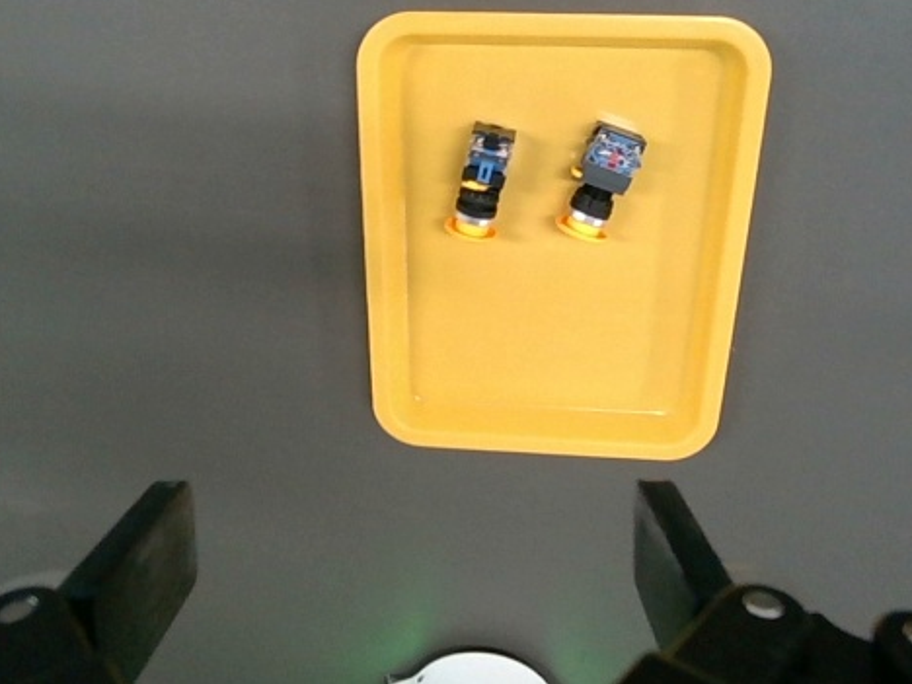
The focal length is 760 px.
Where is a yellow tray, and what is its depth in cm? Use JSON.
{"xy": [532, 338], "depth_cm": 58.9}
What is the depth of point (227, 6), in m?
0.522
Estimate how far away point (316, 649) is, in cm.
73.9
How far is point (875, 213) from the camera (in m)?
0.526
